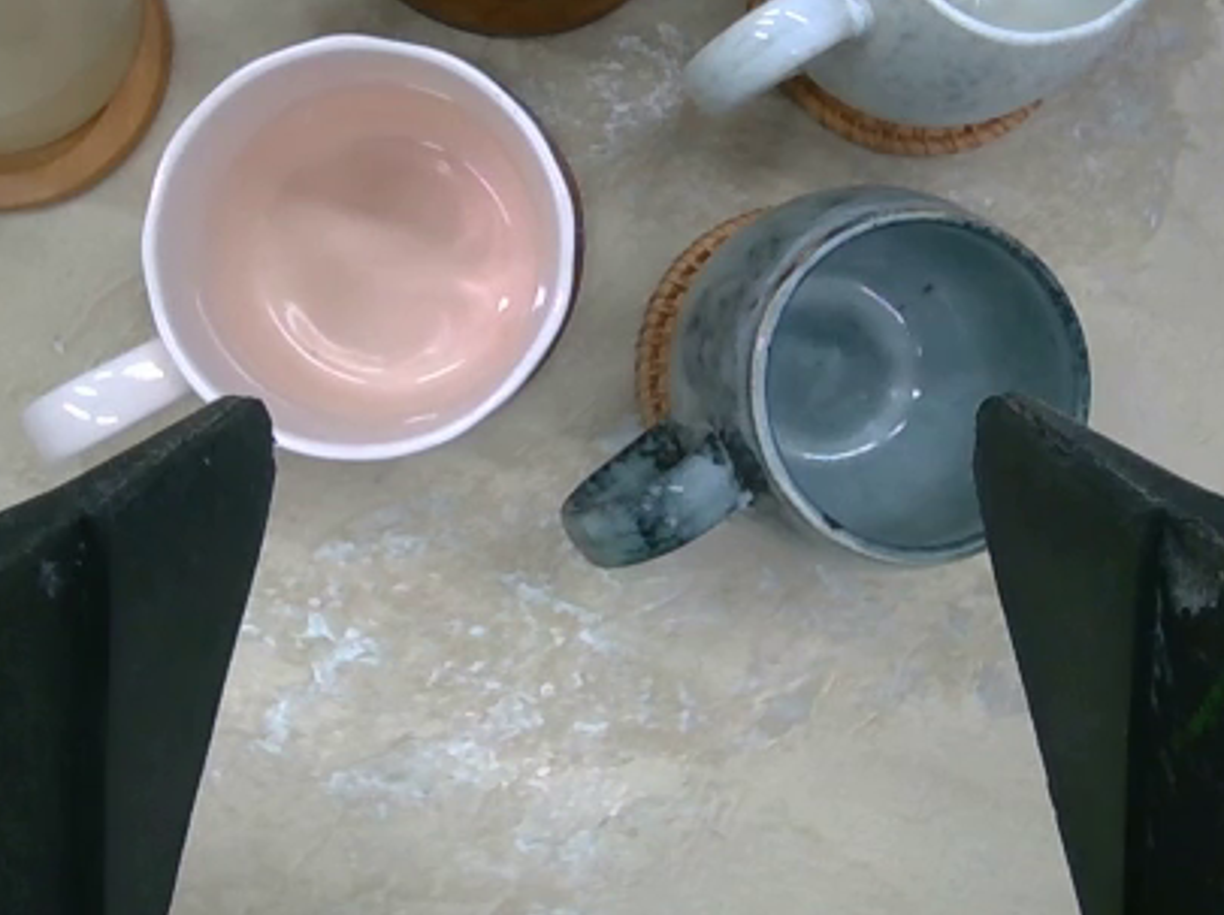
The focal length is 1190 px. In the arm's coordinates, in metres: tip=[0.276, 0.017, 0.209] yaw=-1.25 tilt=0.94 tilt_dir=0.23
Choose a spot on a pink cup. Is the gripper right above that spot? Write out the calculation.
Pink cup: at (358, 243)
Going straight down, the gripper lands at: (540, 373)
Gap right in the image ~ -0.052 m
Gap up in the image ~ 0.037 m
Image right, in the arm's axes = (cos(yaw), sin(yaw)) = (cos(-1.25), sin(-1.25)) = (0.315, -0.949)
Image up, in the arm's axes = (-sin(yaw), cos(yaw)) = (0.949, 0.315)
Move = gap right * image right + gap up * image up = -0.052 * (0.315, -0.949) + 0.037 * (0.949, 0.315) = (0.019, 0.061) m
Goal = tip + move = (0.276, 0.017) + (0.019, 0.061) = (0.295, 0.078) m
Distance to move = sqrt(0.019**2 + 0.061**2) = 0.064 m
Lined up (within 0.02 m)? 0.064 >= 0.02, so no
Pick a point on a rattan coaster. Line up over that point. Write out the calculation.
Rattan coaster: at (55, 170)
Going straight down, the gripper lands at: (540, 373)
Gap right in the image ~ -0.133 m
Gap up in the image ~ 0.057 m
Image right, in the arm's axes = (cos(yaw), sin(yaw)) = (cos(-1.25), sin(-1.25)) = (0.315, -0.949)
Image up, in the arm's axes = (-sin(yaw), cos(yaw)) = (0.949, 0.315)
Move = gap right * image right + gap up * image up = -0.133 * (0.315, -0.949) + 0.057 * (0.949, 0.315) = (0.012, 0.144) m
Goal = tip + move = (0.276, 0.017) + (0.012, 0.144) = (0.288, 0.161) m
Distance to move = sqrt(0.012**2 + 0.144**2) = 0.144 m
Lined up to begin with (within 0.02 m)? 0.144 >= 0.02, so no
